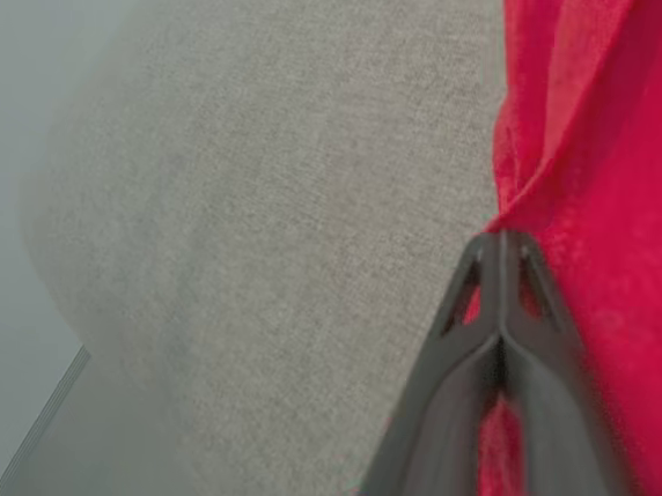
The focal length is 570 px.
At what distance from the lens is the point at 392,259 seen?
15.3 cm

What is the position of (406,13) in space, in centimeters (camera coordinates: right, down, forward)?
(2.4, -7.9, 18.6)

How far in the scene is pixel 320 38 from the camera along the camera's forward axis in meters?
0.22

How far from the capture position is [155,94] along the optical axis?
300 millimetres

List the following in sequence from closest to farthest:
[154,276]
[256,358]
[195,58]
[256,358]
[154,276]
[195,58]

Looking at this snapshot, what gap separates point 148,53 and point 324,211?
0.662 ft

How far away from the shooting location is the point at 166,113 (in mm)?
283

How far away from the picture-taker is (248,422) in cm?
17.8

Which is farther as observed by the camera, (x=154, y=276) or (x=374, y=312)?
(x=154, y=276)

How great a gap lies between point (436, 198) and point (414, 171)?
0.041 feet

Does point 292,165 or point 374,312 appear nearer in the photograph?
point 374,312

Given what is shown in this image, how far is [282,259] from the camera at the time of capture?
0.19m

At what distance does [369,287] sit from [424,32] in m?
0.08

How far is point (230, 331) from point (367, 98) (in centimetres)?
8.5

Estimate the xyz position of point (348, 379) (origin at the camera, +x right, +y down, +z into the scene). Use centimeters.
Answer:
(0.5, 3.4, 15.3)

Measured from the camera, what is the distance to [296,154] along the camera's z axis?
0.20 meters

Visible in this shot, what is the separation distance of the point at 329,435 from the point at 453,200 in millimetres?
67

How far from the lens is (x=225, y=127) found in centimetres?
23.9

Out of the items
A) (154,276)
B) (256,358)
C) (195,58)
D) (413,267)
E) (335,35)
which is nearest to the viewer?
(413,267)

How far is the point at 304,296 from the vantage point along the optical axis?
0.17m

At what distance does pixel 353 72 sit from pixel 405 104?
0.03 m

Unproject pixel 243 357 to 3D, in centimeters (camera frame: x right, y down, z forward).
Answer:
(-2.5, 3.3, 18.7)
